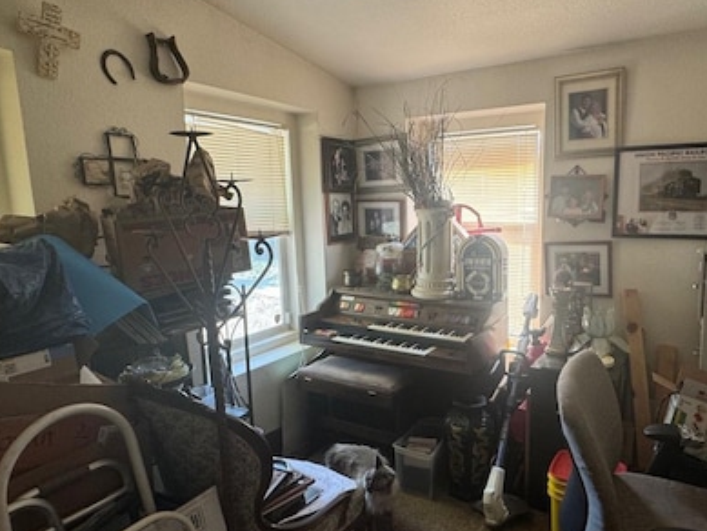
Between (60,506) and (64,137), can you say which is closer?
(60,506)

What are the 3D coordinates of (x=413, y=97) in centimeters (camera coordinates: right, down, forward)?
(40, -103, 266)

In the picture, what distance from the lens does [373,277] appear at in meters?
2.79

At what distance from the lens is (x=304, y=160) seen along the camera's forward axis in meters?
2.81

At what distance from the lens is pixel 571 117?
6.89ft

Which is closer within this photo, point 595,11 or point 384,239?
point 595,11

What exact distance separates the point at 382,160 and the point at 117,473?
2.14 m

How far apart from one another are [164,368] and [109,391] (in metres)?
0.50

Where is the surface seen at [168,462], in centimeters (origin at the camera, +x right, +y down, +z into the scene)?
(-49, 55, 132)

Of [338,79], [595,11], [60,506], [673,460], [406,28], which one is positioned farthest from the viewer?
[338,79]

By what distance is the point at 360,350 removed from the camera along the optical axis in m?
2.31

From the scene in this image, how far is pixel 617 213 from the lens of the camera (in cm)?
201

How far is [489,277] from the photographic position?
220 cm

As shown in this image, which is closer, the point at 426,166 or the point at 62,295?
the point at 62,295

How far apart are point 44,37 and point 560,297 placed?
2.27 m

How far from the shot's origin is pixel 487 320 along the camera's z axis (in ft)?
7.01

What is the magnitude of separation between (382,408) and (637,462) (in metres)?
1.29

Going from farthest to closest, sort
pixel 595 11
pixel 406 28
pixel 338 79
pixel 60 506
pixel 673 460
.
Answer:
pixel 338 79, pixel 406 28, pixel 595 11, pixel 673 460, pixel 60 506

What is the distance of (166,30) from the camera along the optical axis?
6.53 ft

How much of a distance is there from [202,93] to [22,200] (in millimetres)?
928

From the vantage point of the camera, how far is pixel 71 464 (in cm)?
115

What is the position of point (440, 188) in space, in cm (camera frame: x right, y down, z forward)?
(50, -42, 230)

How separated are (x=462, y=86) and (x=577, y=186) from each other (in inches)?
34.8
